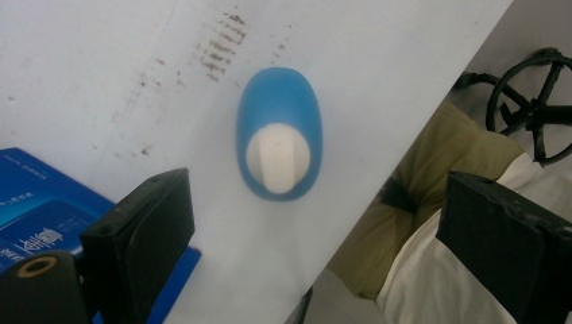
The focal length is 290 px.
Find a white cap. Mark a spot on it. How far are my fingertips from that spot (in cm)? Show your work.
Where the fingertips would meet: at (311, 181), depth: about 11.4 cm
White cap: at (277, 150), depth: about 14.1 cm
Forward = object depth - fingertip depth = 14.1 - 11.4 = 2.7 cm
Right of the fingertips: about -1.4 cm
Down from the fingertips: about -1.3 cm
Total distance = sqrt(forward^2 + right^2 + down^2) = sqrt(2.7^2 + (-1.4)^2 + (-1.3)^2) = 3.3 cm
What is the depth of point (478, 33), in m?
0.317
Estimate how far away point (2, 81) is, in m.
0.322
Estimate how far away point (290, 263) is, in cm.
36.8
